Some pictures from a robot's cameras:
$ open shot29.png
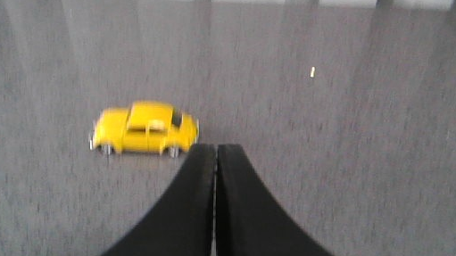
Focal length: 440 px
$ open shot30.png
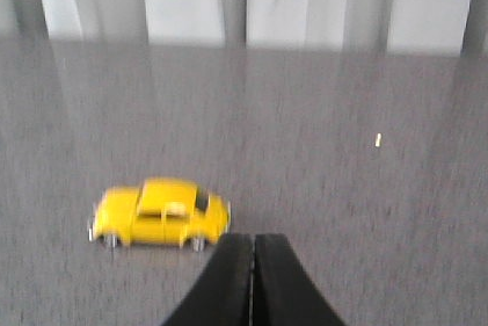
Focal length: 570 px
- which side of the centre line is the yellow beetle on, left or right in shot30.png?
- left
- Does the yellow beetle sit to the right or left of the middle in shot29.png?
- left
